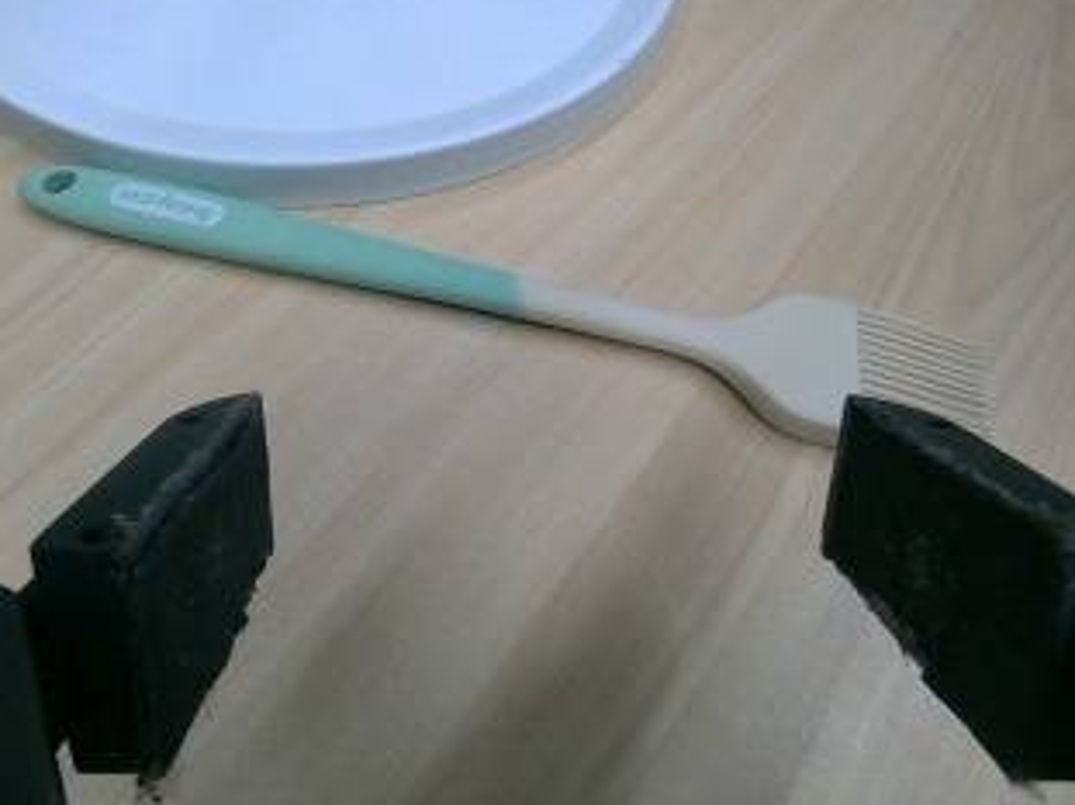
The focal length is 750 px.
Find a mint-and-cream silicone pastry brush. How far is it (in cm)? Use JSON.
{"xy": [807, 350], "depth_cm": 14.8}
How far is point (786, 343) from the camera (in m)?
0.149
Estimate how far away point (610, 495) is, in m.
0.138
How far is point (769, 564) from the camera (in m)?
0.134
